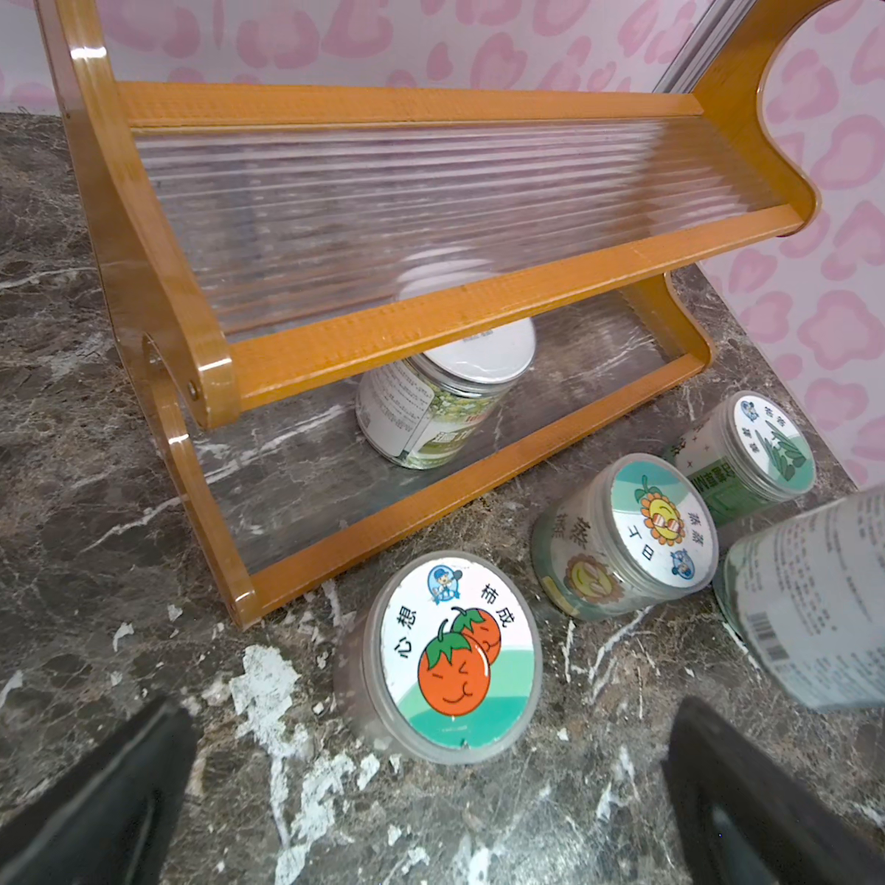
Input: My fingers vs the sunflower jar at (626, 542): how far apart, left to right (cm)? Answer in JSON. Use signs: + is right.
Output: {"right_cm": 11.4}
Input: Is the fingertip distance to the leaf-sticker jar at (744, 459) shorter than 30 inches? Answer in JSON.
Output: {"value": true}
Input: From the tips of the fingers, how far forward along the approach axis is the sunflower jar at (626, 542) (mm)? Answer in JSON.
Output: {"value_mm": 165}
